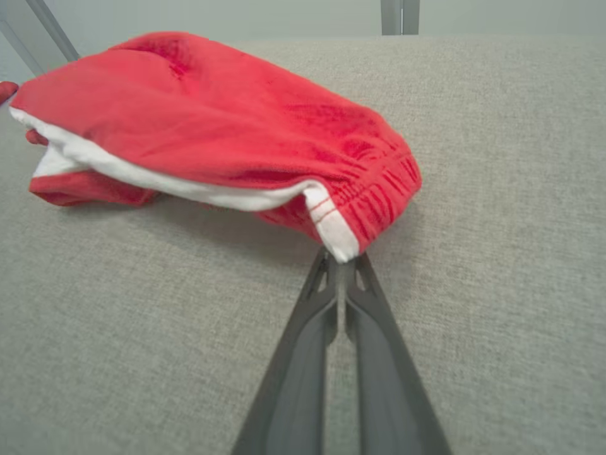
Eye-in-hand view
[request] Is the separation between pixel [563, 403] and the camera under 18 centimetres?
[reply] Yes.
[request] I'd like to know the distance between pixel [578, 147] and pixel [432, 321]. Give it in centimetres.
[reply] Roughly 12.8 centimetres.
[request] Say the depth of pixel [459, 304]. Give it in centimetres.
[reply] Its depth is about 11.4 centimetres.
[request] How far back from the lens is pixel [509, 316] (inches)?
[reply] It's roughly 4.2 inches from the lens.
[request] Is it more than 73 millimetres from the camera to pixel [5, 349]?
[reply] Yes.
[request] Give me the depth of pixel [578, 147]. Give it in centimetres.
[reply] Estimated at 14.9 centimetres.
